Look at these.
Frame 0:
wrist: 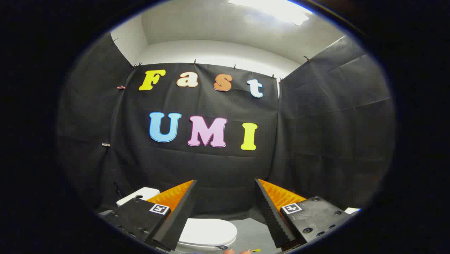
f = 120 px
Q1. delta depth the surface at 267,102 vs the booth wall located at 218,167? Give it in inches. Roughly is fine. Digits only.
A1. 14

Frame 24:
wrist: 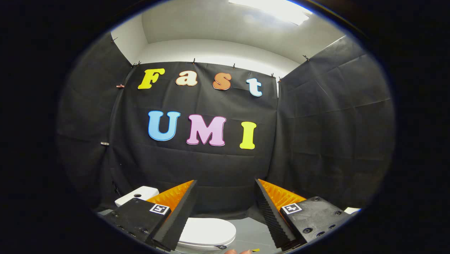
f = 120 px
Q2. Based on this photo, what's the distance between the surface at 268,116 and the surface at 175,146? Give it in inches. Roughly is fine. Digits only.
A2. 42

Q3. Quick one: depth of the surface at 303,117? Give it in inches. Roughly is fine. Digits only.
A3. 37

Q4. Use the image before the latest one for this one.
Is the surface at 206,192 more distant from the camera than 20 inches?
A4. Yes

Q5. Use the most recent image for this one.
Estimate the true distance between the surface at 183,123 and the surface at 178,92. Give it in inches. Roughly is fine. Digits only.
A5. 16

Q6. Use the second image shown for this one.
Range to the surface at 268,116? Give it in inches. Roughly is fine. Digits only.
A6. 51

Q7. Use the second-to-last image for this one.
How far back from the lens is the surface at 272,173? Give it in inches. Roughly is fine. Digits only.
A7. 42

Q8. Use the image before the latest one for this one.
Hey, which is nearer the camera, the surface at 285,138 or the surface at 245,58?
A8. surface at 285,138

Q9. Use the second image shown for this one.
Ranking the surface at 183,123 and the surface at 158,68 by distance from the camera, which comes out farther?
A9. surface at 158,68

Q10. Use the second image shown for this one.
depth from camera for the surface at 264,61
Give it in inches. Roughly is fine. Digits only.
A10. 71

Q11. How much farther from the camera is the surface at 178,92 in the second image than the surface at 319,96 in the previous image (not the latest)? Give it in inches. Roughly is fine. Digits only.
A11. 15

